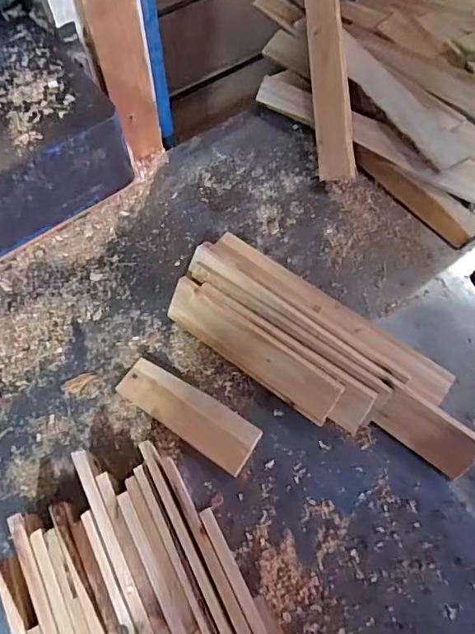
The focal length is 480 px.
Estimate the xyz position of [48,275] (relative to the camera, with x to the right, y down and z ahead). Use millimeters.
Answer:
(-304, -66, 762)

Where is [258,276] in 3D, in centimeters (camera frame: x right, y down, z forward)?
(3.2, -6.0, 70.7)

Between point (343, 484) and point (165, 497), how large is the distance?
0.235 metres

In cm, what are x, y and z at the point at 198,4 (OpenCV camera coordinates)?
(-16.3, -131.2, 196.0)

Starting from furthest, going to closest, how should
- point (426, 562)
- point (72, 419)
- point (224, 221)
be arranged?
point (224, 221) > point (72, 419) > point (426, 562)

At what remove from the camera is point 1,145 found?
532mm

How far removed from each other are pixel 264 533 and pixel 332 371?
0.221m

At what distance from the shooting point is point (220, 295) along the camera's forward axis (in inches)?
27.05

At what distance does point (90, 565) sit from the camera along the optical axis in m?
0.531

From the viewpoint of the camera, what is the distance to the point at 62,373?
697mm

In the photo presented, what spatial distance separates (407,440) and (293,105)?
0.622 metres

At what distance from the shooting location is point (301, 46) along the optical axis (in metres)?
0.938

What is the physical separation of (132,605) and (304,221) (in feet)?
1.975

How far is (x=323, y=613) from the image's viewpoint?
0.577 m

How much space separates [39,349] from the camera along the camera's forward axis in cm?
71.0

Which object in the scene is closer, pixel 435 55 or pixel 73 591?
pixel 73 591

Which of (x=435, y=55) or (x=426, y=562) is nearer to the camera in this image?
(x=426, y=562)

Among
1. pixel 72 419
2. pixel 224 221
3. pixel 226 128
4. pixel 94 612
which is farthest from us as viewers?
pixel 226 128

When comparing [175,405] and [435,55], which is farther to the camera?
[435,55]

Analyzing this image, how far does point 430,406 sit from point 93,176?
0.525 metres

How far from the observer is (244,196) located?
0.836 m

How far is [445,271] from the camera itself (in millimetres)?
772

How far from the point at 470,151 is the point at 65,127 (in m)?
0.666
